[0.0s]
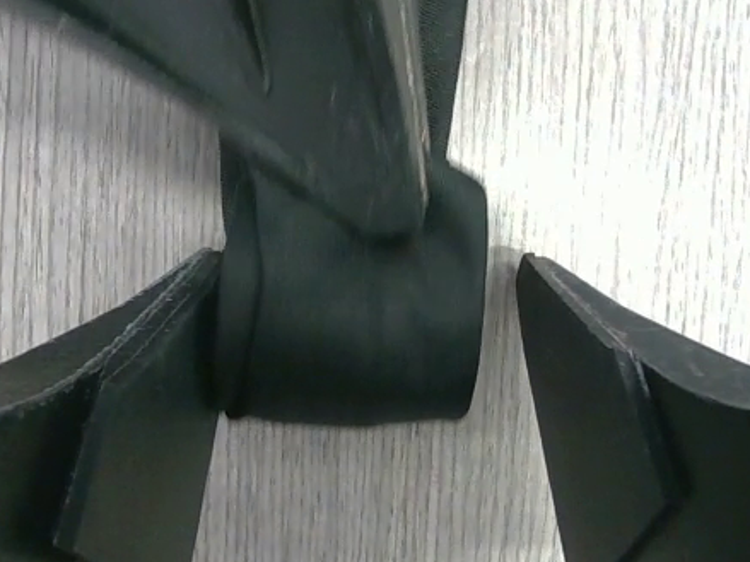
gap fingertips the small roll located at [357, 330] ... 1.7 cm
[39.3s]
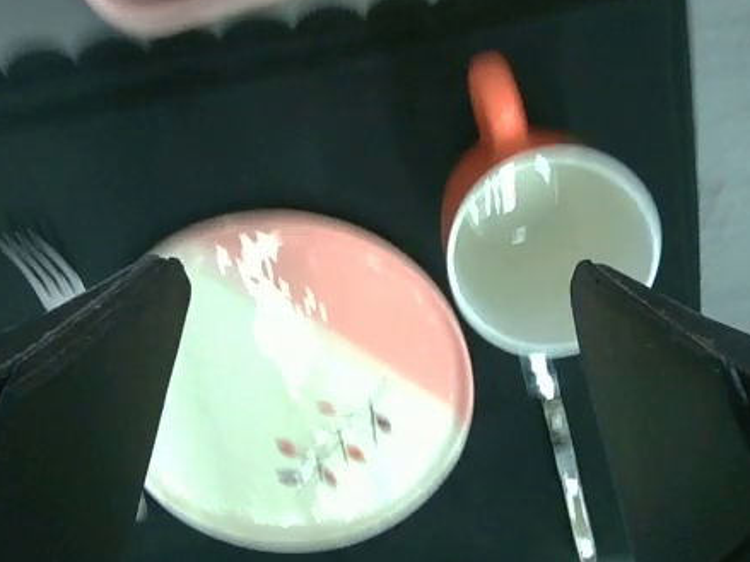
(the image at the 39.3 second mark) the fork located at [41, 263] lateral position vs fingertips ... left: 18.8 cm
